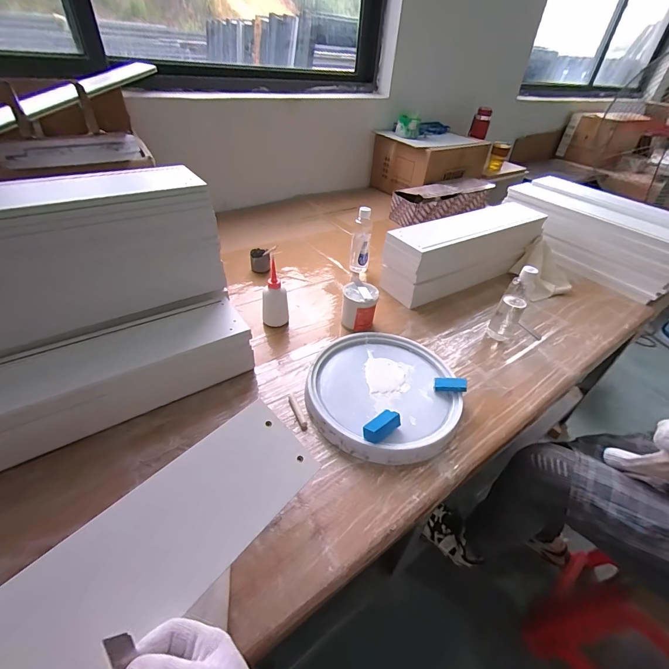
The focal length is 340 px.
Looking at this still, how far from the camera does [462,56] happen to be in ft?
5.372

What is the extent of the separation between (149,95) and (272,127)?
0.503 meters

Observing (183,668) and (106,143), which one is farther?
(106,143)

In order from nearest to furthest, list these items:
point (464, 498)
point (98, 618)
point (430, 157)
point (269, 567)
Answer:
point (98, 618)
point (269, 567)
point (464, 498)
point (430, 157)

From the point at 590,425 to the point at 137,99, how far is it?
8.134ft

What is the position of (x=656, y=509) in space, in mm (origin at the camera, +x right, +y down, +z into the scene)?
(566, 308, 604)

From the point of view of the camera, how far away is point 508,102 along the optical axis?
1.994 metres

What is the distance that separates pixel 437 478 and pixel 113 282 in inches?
31.40

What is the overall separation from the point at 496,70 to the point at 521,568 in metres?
2.309

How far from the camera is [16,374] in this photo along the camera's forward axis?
1.746 feet

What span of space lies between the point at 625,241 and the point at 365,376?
1006 millimetres

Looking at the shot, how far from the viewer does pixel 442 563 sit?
1084 millimetres

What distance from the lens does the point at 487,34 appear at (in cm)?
164.1

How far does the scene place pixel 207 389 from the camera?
656mm

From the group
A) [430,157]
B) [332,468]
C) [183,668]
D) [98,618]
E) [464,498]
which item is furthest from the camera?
[430,157]

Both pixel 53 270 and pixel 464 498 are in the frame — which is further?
pixel 464 498

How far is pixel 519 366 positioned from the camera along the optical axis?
789 mm

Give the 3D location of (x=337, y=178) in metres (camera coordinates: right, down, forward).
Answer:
(0.016, -0.763, 1.688)

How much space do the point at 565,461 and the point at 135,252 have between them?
1013 millimetres

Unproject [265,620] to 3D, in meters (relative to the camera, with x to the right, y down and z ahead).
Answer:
(-0.082, 0.337, 0.405)

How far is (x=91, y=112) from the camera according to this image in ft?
2.421

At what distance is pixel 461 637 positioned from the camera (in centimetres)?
101.6

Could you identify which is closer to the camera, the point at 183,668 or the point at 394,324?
the point at 183,668
